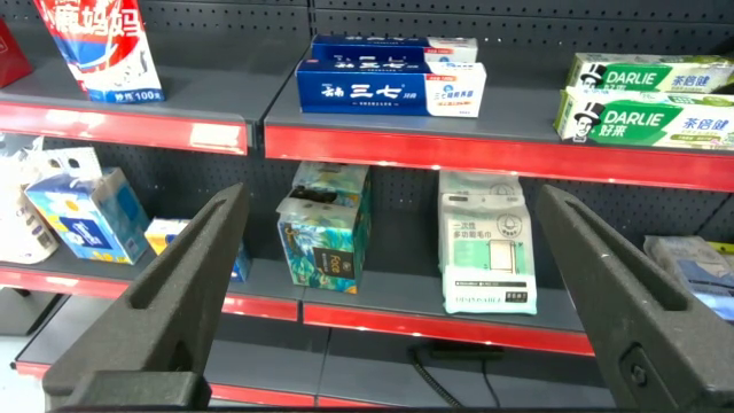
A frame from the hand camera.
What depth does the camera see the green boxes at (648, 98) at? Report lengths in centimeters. Roughly 41.7 centimeters from the viewpoint.
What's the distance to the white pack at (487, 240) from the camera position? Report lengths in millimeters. 733 millimeters.
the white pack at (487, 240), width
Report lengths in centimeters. Somewhere near 17.1 centimeters.
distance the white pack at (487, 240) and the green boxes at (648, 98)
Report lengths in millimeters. That's roughly 373 millimeters.
